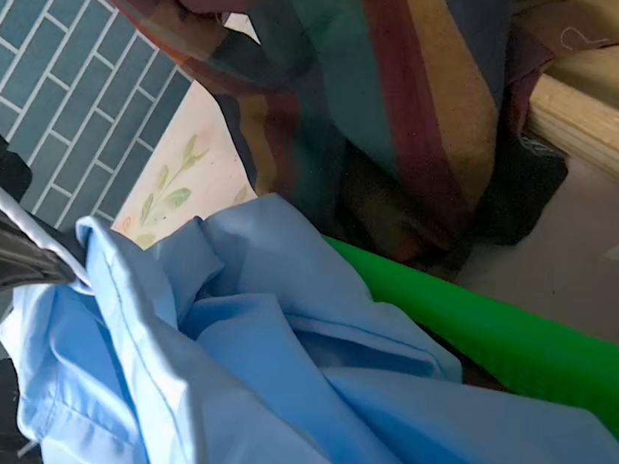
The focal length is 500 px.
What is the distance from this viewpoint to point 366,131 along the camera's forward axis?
32.9 cm

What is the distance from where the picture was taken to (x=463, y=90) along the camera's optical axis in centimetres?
30.9

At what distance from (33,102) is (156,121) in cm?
19.1

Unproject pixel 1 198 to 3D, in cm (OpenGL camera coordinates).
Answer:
(-11.3, 1.1, -16.5)

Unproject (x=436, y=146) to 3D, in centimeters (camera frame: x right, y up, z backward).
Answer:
(7.1, 4.8, -32.5)

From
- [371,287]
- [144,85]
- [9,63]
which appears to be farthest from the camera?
[144,85]

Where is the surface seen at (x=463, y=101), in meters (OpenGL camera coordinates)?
(0.083, 0.070, -0.312)

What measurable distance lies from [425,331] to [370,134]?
120 mm

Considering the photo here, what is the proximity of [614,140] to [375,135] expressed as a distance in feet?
0.38

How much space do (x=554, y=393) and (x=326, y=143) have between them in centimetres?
19.5

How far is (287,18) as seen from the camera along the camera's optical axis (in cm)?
30.7

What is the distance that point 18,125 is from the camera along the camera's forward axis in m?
0.62

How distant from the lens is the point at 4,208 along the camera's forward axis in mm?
166

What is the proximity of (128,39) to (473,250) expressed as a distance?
570 millimetres

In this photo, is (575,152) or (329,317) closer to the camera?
(329,317)

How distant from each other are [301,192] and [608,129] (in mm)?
179

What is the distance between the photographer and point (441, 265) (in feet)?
1.17

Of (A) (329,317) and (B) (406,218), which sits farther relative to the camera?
(B) (406,218)

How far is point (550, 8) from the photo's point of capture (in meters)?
0.36

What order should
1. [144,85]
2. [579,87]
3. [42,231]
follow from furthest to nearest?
[144,85] > [579,87] > [42,231]

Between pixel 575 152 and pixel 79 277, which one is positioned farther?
pixel 575 152

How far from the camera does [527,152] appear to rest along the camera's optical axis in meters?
0.35

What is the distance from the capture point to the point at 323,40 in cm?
31.2
